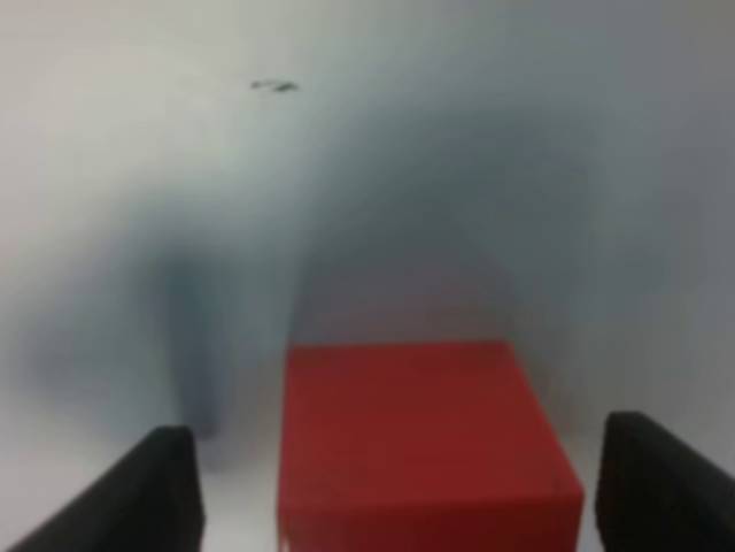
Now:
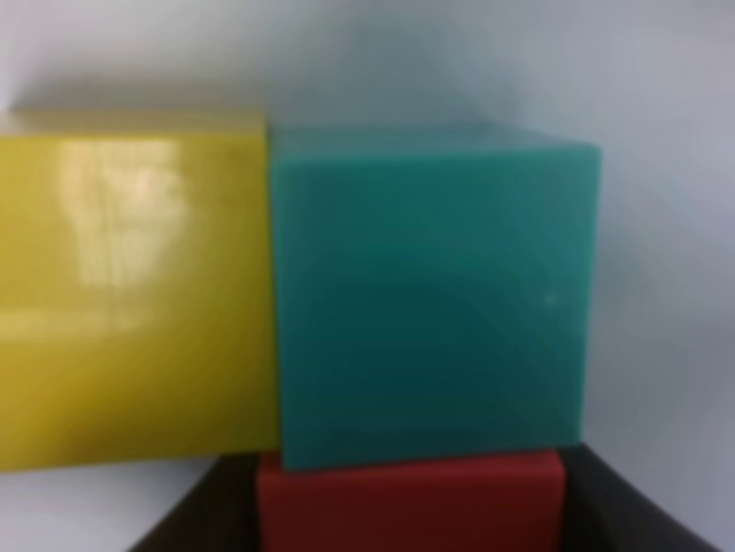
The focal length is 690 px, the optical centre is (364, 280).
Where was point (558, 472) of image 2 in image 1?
on the gripper
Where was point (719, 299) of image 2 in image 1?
out of view
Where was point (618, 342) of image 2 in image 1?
out of view
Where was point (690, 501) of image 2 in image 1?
out of view
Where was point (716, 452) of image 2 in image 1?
out of view
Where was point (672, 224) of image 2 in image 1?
out of view
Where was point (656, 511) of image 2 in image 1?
on the gripper
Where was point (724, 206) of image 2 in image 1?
out of view
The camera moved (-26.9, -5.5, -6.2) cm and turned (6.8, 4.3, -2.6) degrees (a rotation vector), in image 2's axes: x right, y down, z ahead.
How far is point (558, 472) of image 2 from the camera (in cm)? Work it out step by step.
In image 1: it moves with the camera, so can't triangulate
Estimated depth ≈ 9.8 cm
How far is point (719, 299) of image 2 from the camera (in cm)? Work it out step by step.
In image 1: out of view, so can't triangulate
Estimated depth ≈ 14.1 cm
